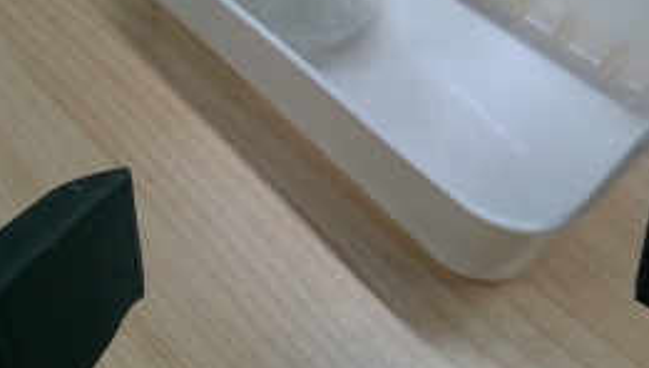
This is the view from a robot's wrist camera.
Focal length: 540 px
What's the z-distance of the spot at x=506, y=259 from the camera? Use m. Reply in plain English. From where the picture was taken, the spot at x=506, y=259 is about 0.156 m away.
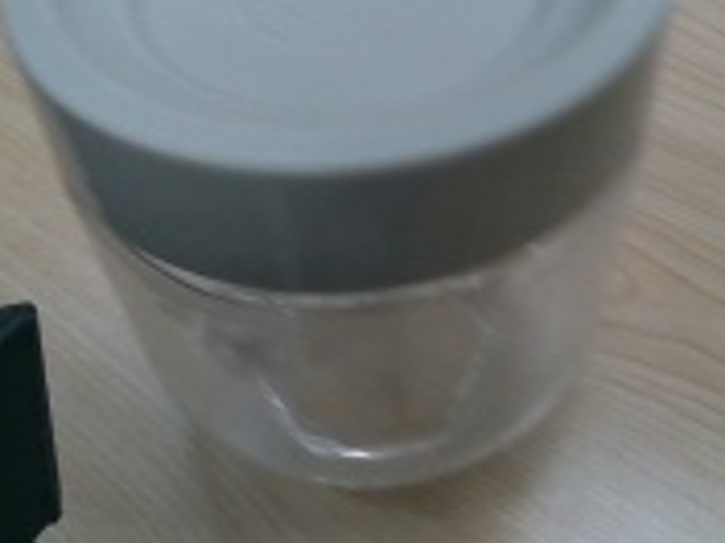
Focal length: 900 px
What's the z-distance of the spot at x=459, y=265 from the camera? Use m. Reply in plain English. From where the picture was taken, the spot at x=459, y=265 is about 0.095 m away.
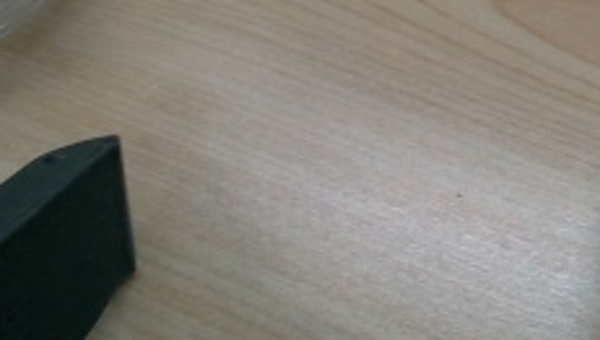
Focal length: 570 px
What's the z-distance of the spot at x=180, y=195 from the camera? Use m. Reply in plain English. From where the picture was taken, the spot at x=180, y=195 is about 0.105 m away.
